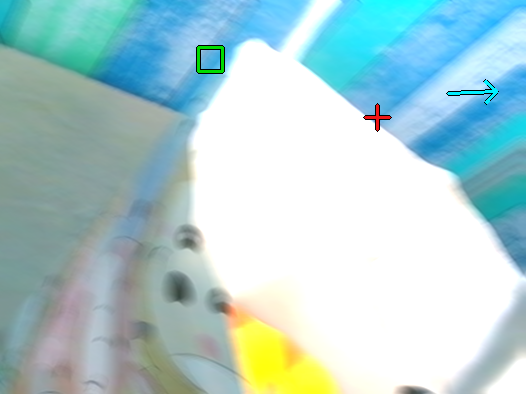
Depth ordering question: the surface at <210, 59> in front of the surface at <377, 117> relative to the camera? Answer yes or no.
yes
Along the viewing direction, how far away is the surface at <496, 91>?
29.3 in
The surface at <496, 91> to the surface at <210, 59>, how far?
16.4 in
